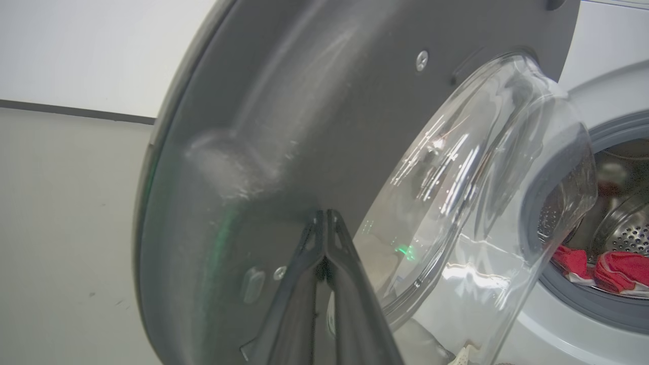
* **the spot at pixel (571, 274) to the spot at pixel (115, 351) dist (centimetres):** 83.9
* **the spot at pixel (589, 309) to the spot at pixel (568, 269) dist (centimetres):** 6.7
* **the spot at pixel (588, 101) to the spot at pixel (592, 115) dist (centimetres):** 1.9
* **nearest pick (the spot at pixel (588, 101), the spot at pixel (568, 269)):** spot at pixel (588, 101)
* **depth of the spot at pixel (551, 290) (centimetres):** 39.6
* **the spot at pixel (589, 309) camera range (centimetres):** 37.1
